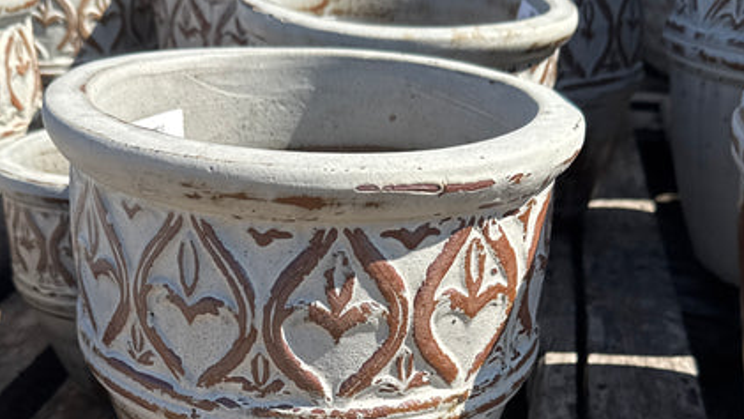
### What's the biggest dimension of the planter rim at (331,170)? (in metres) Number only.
0.337

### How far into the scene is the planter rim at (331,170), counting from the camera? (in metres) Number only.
0.887

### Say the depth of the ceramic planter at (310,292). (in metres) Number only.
0.929

